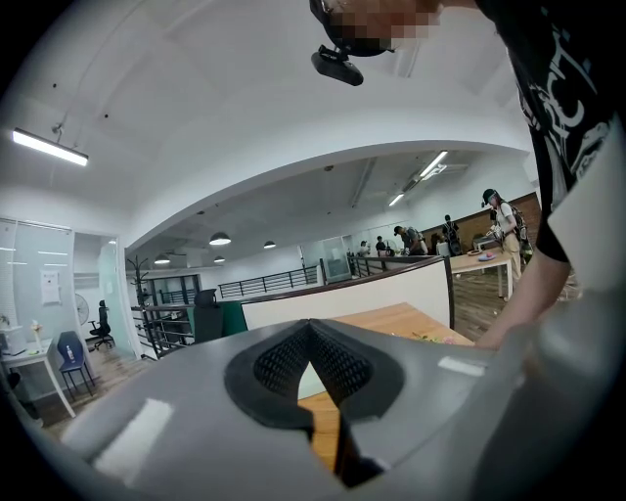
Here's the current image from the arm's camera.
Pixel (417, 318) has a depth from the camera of 69 centimetres.
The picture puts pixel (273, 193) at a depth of 342 centimetres.
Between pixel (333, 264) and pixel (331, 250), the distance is 42 centimetres.
